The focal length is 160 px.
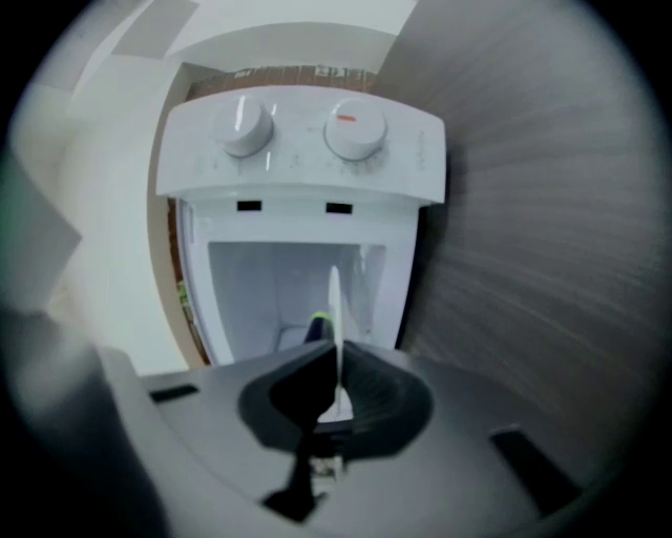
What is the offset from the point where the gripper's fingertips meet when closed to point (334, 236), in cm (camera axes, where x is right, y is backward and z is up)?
(0.3, -3.3, 7.9)

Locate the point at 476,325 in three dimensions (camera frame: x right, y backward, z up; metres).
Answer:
(0.103, -0.092, -0.044)

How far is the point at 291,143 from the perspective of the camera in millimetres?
86

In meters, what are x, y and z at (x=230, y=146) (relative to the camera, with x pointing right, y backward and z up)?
(-0.067, -0.072, 0.074)

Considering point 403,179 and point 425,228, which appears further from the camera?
point 425,228

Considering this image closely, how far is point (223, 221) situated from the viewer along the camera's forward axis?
120 millimetres

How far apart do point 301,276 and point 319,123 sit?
1.200ft

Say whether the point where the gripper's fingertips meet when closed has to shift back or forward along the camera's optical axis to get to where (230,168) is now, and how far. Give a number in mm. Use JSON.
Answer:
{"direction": "back", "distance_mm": 22}

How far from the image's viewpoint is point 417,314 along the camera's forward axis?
0.166 metres

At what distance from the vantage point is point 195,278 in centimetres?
12.7

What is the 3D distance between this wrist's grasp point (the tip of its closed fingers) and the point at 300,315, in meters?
0.367

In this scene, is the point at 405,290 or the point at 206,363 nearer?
the point at 405,290

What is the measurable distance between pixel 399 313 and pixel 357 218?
11.7cm

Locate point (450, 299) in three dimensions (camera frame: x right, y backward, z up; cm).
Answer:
(9.8, -12.0, -3.0)

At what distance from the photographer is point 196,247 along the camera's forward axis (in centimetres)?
12.0

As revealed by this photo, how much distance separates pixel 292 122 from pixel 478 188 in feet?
0.462

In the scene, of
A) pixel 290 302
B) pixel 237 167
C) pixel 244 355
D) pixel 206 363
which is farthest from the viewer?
pixel 206 363

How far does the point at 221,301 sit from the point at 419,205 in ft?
0.745

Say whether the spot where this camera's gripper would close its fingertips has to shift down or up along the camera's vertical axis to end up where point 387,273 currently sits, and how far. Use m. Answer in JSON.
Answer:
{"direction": "up", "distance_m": 0.045}

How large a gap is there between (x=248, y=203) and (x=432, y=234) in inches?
6.98

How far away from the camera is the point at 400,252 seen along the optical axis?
6.00 inches

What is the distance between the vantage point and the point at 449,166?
0.114 meters

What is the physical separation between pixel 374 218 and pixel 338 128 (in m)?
0.080

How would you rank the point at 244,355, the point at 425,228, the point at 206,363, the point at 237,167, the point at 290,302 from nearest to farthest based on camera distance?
the point at 237,167 < the point at 425,228 < the point at 244,355 < the point at 290,302 < the point at 206,363

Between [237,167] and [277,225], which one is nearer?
[237,167]

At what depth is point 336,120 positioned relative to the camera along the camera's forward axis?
0.075 meters

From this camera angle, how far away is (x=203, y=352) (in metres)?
0.559
